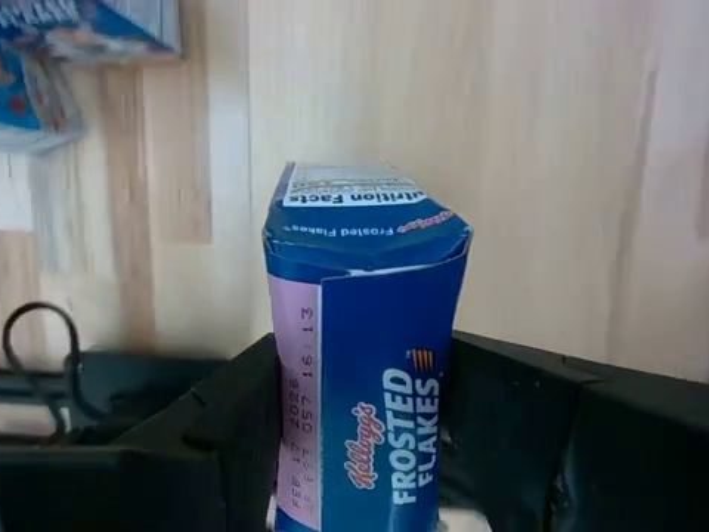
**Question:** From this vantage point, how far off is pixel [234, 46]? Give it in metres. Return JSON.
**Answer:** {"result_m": 0.296}

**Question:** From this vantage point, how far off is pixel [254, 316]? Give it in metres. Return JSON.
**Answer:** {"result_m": 0.329}

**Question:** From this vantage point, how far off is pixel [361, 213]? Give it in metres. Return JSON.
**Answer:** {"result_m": 0.101}

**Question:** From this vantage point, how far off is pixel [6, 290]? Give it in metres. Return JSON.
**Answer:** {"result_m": 0.332}

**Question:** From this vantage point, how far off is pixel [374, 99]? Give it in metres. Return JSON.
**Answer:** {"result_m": 0.296}

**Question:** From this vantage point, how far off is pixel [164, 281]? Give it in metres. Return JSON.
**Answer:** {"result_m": 0.326}

